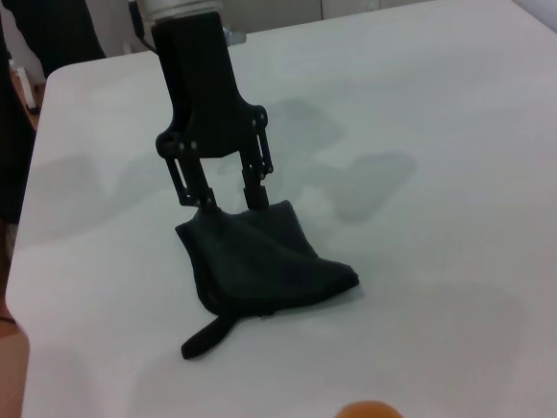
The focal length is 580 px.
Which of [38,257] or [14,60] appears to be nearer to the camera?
[38,257]

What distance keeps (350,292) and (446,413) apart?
108 mm

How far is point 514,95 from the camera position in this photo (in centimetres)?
58.5

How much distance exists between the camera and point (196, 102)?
380 mm

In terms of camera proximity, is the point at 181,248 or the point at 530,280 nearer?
the point at 530,280

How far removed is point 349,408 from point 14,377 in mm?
1052

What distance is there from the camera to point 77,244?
0.489 m

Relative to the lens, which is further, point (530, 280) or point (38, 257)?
point (38, 257)

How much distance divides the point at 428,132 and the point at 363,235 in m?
0.153

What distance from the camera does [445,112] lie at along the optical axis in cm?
57.5

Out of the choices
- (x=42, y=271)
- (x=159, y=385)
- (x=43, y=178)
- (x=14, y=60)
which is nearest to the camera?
(x=159, y=385)

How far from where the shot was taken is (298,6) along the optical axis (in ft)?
5.895

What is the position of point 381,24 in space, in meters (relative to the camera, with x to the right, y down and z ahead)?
(0.128, -0.229, 0.727)

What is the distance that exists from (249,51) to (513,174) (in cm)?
35.6

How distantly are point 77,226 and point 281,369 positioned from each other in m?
0.234

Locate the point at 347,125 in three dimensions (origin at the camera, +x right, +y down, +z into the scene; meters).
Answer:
(0.068, -0.083, 0.576)

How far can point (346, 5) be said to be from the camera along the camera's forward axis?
5.635 feet

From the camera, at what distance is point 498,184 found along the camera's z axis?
1.609ft

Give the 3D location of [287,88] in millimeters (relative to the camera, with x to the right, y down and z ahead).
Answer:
(10, -131, 637)

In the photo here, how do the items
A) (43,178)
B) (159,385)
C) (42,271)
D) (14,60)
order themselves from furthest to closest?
(14,60) > (43,178) > (42,271) > (159,385)

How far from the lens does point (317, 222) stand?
0.479 meters

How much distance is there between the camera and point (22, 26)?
1.337m

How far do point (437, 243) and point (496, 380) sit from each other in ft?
0.391
